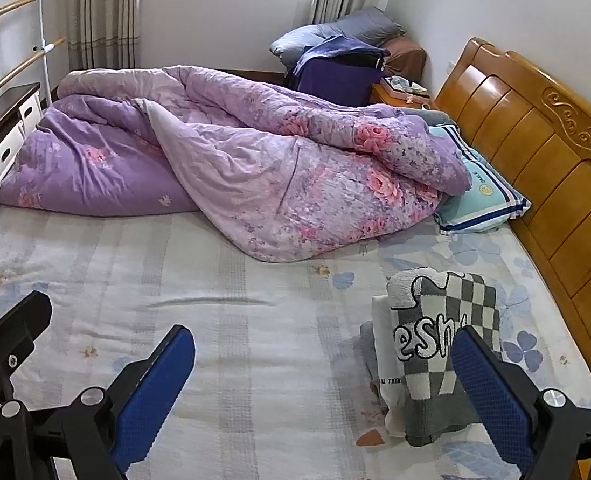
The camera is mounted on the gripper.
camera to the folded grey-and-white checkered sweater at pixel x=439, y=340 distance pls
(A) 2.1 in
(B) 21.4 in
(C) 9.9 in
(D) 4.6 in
B
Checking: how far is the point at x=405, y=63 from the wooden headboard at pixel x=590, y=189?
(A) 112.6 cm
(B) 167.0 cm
B
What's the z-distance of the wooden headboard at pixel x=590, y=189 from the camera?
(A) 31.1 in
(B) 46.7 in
A
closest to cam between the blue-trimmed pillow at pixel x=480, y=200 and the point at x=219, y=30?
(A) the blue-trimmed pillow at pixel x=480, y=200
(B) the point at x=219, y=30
A
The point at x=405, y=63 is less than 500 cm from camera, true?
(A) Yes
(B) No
A
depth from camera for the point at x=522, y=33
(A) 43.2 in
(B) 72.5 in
A
